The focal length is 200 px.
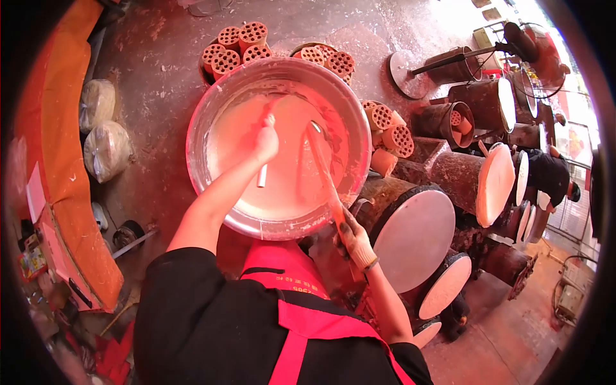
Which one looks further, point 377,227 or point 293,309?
point 377,227

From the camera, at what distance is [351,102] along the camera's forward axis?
513mm

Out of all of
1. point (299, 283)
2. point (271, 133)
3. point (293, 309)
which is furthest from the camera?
point (271, 133)

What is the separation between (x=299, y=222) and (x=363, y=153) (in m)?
0.293

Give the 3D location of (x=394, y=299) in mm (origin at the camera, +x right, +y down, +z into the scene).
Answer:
(211, 247, 382)

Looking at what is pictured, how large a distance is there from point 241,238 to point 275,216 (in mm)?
664

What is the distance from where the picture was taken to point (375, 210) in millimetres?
591

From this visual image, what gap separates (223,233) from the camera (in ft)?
3.879

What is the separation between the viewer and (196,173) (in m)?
0.491

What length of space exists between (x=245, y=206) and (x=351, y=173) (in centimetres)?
36.5

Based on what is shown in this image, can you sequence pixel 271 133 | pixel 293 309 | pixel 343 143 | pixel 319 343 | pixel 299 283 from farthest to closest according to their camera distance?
pixel 343 143
pixel 271 133
pixel 299 283
pixel 293 309
pixel 319 343

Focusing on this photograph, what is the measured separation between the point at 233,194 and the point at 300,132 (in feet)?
1.184

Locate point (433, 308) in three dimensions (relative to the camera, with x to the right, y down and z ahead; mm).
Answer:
(647, 571, 711)

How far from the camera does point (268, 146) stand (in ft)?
1.484

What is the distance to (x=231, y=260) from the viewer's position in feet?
4.169

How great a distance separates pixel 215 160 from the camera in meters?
0.585

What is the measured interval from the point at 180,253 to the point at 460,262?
101.9cm

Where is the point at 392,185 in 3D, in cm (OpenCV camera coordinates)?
(30.3, -3.0, 63.9)

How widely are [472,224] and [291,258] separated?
1.923 meters

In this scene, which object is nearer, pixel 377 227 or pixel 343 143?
pixel 377 227

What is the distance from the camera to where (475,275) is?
1.501m

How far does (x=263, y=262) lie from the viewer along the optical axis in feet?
1.702

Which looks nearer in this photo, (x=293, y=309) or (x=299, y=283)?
(x=293, y=309)
